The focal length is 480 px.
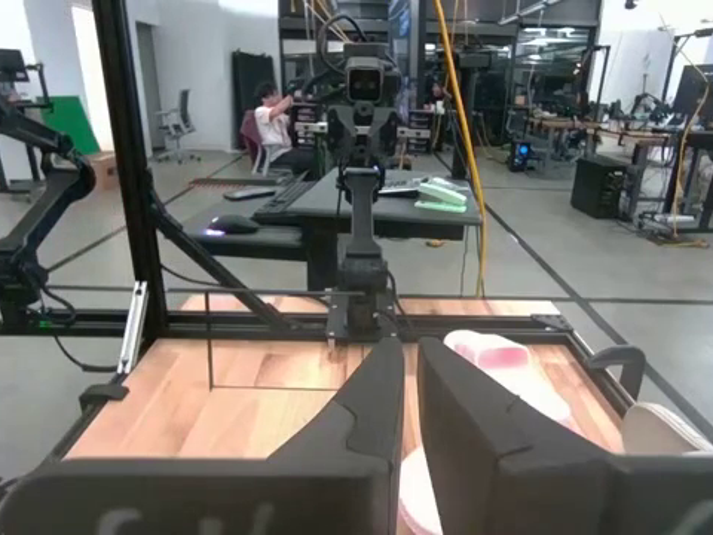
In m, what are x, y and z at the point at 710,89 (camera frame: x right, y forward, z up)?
(2.826, 3.753, 1.416)

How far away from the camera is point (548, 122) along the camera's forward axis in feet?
18.225

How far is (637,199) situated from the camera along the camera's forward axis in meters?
4.476

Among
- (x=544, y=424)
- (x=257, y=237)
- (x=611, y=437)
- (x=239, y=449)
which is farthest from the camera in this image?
(x=257, y=237)

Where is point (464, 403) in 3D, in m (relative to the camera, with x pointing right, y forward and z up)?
(0.017, 0.077, -0.022)

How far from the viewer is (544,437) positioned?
0.062 m

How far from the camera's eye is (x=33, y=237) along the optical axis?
830 mm

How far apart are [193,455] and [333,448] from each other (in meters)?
0.534

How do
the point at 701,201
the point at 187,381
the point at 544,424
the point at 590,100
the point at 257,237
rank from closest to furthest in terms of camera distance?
1. the point at 544,424
2. the point at 187,381
3. the point at 257,237
4. the point at 701,201
5. the point at 590,100

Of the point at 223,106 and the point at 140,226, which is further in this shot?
the point at 223,106

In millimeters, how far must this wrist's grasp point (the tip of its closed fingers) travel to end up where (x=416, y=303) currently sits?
886

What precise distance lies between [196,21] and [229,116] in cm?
113.3

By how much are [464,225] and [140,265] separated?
0.674 meters

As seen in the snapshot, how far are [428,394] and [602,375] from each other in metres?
0.749

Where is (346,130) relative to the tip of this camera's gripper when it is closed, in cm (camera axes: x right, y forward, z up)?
(-2.5, 47.6, 18.5)

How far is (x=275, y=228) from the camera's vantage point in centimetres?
124.2

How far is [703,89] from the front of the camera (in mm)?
3767

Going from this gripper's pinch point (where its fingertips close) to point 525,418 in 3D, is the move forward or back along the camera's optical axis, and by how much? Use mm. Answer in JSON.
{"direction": "back", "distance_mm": 41}

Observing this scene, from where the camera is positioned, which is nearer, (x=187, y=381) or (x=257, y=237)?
(x=187, y=381)

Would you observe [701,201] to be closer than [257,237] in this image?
No

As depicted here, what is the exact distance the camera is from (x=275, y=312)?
0.850 meters

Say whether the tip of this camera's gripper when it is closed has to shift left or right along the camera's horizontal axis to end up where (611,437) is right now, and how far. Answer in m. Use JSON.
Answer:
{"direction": "right", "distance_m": 0.323}

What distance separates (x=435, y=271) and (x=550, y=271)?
85.5 centimetres

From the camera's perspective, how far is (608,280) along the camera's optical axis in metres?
3.323

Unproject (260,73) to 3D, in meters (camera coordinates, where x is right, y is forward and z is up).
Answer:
(-1.144, 5.826, 2.323)

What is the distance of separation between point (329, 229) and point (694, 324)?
261.2 cm

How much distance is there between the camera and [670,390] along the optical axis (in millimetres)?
2155
